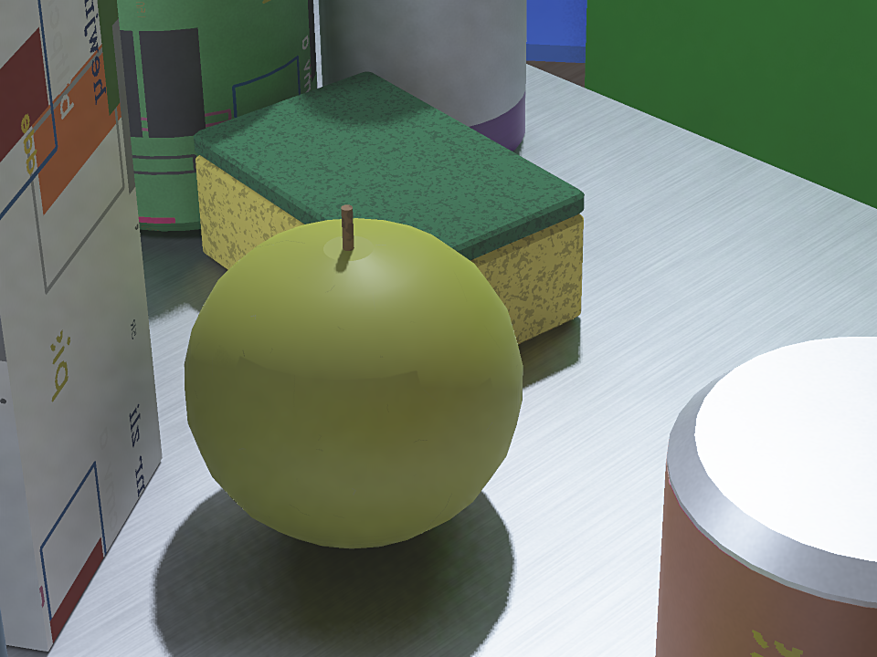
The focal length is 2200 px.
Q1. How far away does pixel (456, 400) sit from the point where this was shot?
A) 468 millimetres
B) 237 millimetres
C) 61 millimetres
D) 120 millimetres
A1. A

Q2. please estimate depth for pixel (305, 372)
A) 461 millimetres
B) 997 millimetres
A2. A

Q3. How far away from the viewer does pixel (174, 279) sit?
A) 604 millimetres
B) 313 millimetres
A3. A

